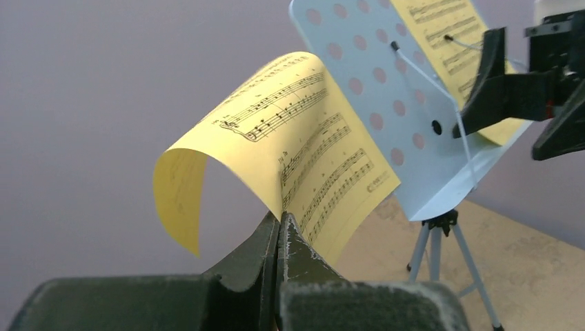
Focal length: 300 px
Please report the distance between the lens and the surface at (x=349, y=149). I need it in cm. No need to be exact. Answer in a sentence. Its depth is about 22 cm.
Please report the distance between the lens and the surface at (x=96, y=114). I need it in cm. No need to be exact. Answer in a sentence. Its depth is about 56 cm.
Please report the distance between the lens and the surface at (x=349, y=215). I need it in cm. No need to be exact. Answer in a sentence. Its depth is about 21 cm.
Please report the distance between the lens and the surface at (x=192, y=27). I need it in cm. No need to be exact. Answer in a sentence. Its depth is about 59 cm.
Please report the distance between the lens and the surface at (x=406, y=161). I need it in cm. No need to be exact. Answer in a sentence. Its depth is about 31 cm.
